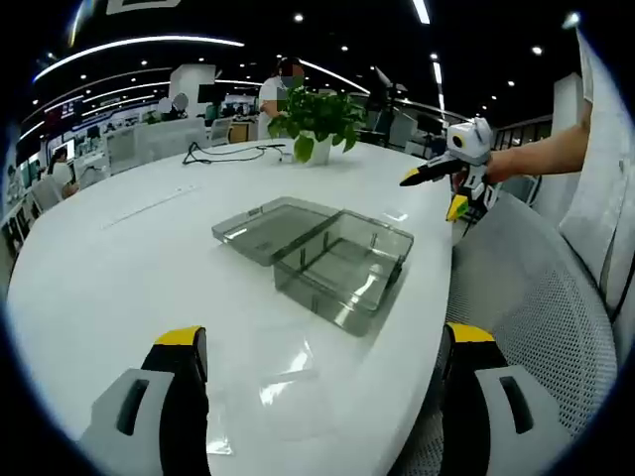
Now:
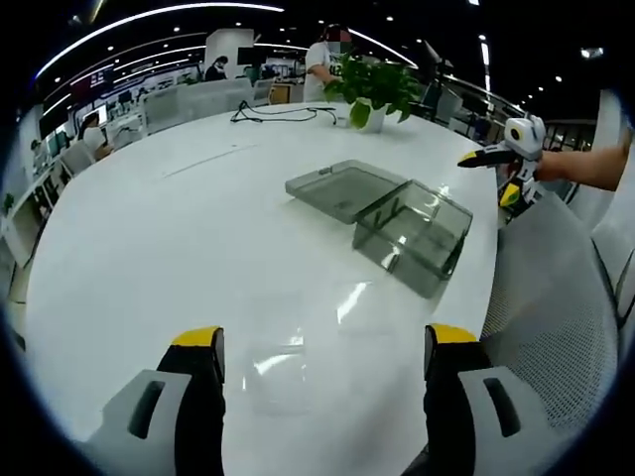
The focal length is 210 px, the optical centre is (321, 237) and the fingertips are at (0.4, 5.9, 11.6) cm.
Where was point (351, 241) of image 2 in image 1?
[274, 284]
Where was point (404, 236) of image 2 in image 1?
[333, 272]
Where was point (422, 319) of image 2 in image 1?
[354, 362]
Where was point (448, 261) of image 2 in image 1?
[383, 293]
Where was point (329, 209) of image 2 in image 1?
[252, 252]
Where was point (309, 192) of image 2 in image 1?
[235, 236]
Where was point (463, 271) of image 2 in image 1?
[407, 299]
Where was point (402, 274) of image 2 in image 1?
[327, 314]
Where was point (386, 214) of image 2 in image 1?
[315, 250]
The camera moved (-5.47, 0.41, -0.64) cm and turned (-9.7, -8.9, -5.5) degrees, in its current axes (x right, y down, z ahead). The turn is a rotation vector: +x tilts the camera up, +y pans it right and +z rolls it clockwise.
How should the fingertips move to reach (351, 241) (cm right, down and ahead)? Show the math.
In image 1: (274, 284)
Lens distortion: small
With the camera's turn undone = (274, 284) rotated by (9.7, 8.9, 5.5) degrees = (306, 244)
Disparity in x = 306 - 351 = -45 px
Pixels from centre = 306 - 321 = -15 px
Depth = (focal length × move right - pixels from centre × move ahead) / disparity = (210 × (-5.47) - (-15) × (-0.64)) / (-45) = (-1148.7 - 9.6) / (-45) = -1158.3 / (-45) = 25.7 cm
Right of the camera = (x - centre x) × depth / focal length = (351 - 321) × 25.7 / 210 = 3.7 cm
Down from the camera = (y - centre y) × depth / focal length = (241 - 237) × 25.7 / 210 = 0.5 cm
From the fingertips = (right, down, depth) - fingertips = (3.7, 0.5, 25.7) - (0.4, 5.9, 11.6) = (3.3, -5.4, 14.1) cm
Between the fingers? no
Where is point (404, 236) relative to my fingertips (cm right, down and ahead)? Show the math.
In image 1: (333, 272)
Lens distortion: too large to triangulate
Estimated depth ≈ 27.2 cm
Right of the camera ≈ 11.3 cm
Down from the camera ≈ -0.1 cm
From the fingertips = (right, down, depth) - fingertips = (11.3, -0.1, 27.2) - (0.4, 5.9, 11.6) = (10.9, -6.0, 15.6) cm
Between the fingers? no
